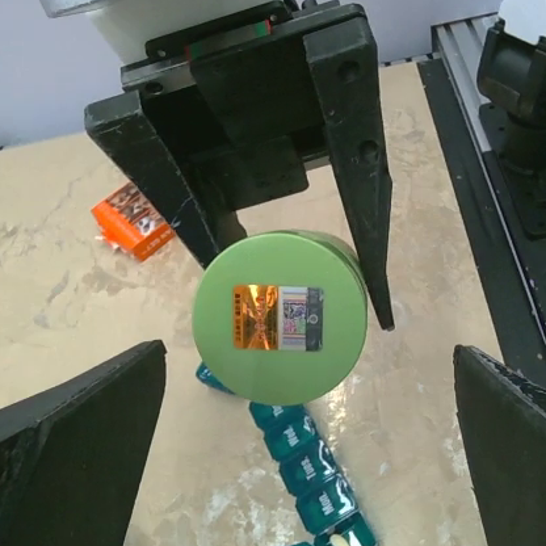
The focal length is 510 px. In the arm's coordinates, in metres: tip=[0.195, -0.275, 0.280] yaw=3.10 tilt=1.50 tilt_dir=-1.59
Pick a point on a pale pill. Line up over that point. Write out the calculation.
Pale pill: pixel (337, 541)
Going straight down, the gripper lands at: (308, 360)
Error right in the image ≈ -0.049 m (measured in the arm's xy plane; from this camera angle, the point appears right of the landing spot)
Error up in the image ≈ -0.002 m
Image right, in the arm's axes = (cos(yaw), sin(yaw)) = (cos(3.10), sin(3.10)) = (-0.999, 0.042)
Image up, in the arm's axes = (-sin(yaw), cos(yaw)) = (-0.042, -0.999)
Move = error right · image right + error up · image up = -0.049 · (-0.999, 0.042) + (-0.002) · (-0.042, -0.999) = (0.049, 0.000) m
New position = tip + move = (0.195, -0.275) + (0.049, 0.000) = (0.244, -0.275) m
Distance to move = √(0.049² + 0.000²) = 0.049 m
Lined up to begin with (within 0.02 m)? 0.049 ≥ 0.02, so no
